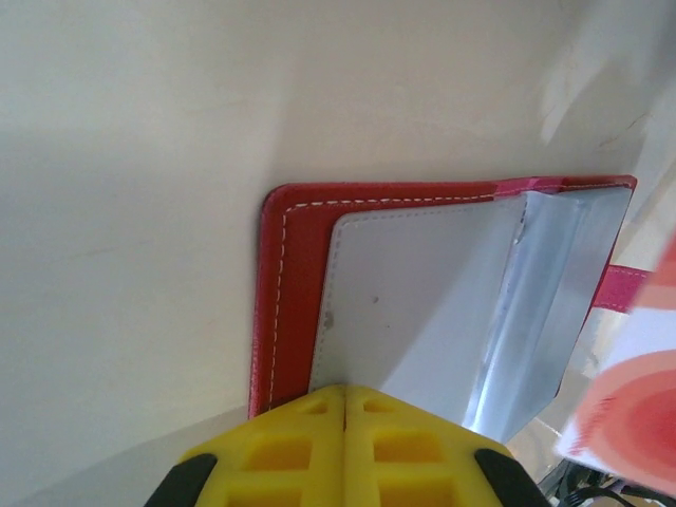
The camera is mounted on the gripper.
measured distance pixel (247, 260) to the card holder @ (283, 265)	0.6 cm
measured distance pixel (483, 130) to pixel (149, 362)	8.5 cm
measured distance pixel (117, 314) to pixel (615, 199)	15.9 cm
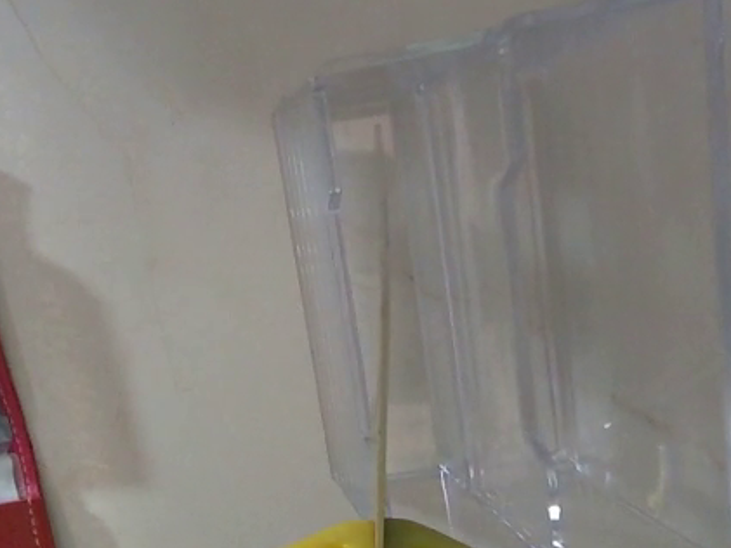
measured distance pixel (662, 233) to pixel (374, 233)	7.2 cm
measured distance pixel (287, 122) to pixel (146, 115)	3.7 cm
measured distance pixel (318, 382) to pixel (136, 451)	5.7 cm
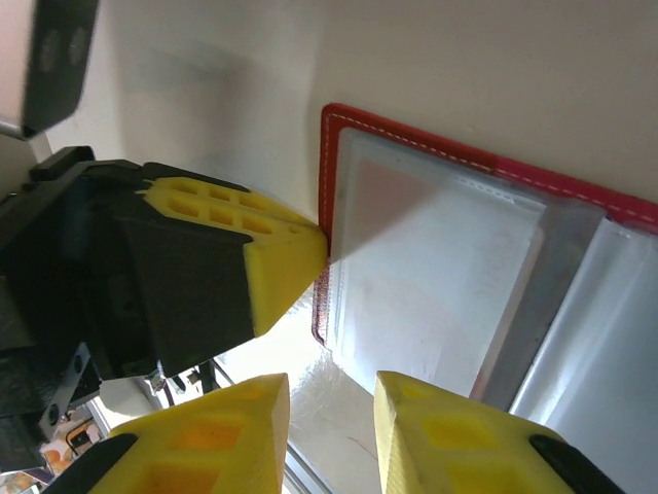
measured distance pixel (610, 425) to pixel (153, 332)	12.4 cm
measured distance pixel (432, 38) to pixel (239, 30)	8.4 cm
measured distance pixel (292, 351) to pixel (563, 443)	16.4 cm
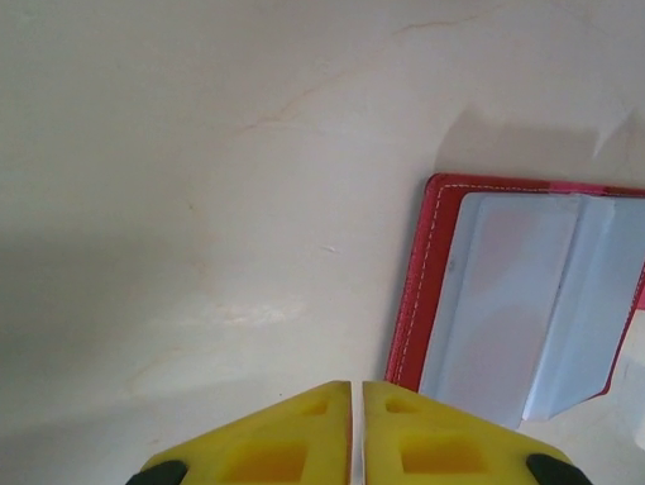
measured distance pixel (122, 319) to the open card holder @ (538, 299)	13.7 cm
measured distance pixel (277, 446) to pixel (80, 270)	5.0 cm
measured distance pixel (383, 58) to pixel (366, 39)	0.7 cm
